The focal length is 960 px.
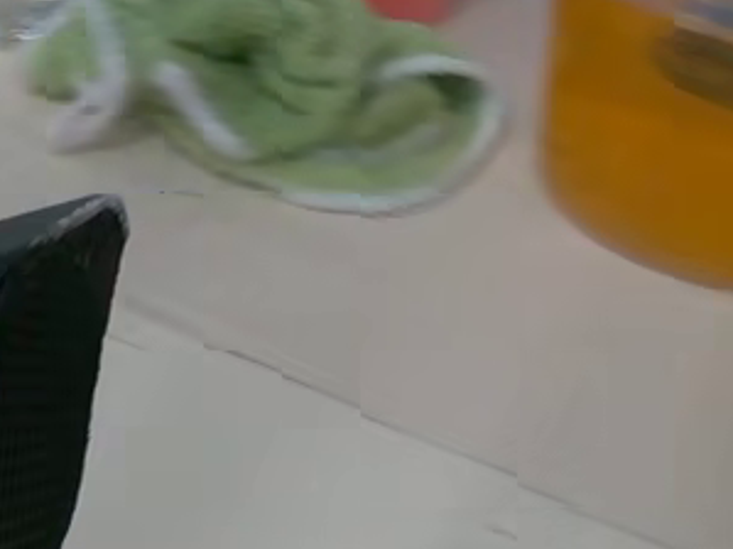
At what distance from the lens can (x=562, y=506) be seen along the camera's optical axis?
0.940ft

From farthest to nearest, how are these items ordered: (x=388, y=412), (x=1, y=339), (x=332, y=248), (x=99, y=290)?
(x=332, y=248), (x=388, y=412), (x=99, y=290), (x=1, y=339)

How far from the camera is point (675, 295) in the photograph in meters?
0.355

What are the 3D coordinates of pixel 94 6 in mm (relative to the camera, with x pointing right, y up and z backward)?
(-116, 114, -398)

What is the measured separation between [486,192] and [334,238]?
0.070m

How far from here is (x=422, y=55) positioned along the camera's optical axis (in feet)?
1.320

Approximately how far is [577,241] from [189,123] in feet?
0.548

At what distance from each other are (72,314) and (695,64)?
0.273 m

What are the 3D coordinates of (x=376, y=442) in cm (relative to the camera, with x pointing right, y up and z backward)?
(0.3, -5.0, -30.1)

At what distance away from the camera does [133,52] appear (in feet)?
1.289

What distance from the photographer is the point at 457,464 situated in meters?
0.296

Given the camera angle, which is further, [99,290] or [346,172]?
[346,172]

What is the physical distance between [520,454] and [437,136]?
15.3 centimetres

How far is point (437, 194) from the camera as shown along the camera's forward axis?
1.280 ft

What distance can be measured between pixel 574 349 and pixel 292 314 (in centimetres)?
9.7

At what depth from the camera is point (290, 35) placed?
0.379 m

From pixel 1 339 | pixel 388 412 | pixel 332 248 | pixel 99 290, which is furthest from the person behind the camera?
pixel 332 248

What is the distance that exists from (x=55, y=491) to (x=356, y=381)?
23.7cm

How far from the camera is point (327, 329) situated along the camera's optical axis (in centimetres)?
33.4

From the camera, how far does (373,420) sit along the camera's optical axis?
0.306 meters

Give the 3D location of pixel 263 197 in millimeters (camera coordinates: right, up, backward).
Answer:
(-42, 32, -390)

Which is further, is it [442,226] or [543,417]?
[442,226]

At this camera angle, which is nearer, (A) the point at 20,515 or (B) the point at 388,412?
(A) the point at 20,515
